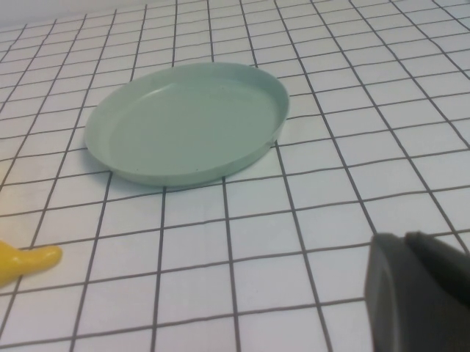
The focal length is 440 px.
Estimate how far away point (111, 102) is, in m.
0.45
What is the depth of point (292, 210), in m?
0.34
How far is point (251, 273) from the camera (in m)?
0.30
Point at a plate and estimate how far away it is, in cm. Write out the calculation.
Position in the image: (189, 124)
Edge pixels: (87, 147), (288, 103)
Size in the image = √((288 - 87)² + (147 - 103)²) = 206 px
True size ≈ 18.6 cm
Distance = focal length · true size / size in the image = 440 · 18.6 / 206 = 39.7 cm
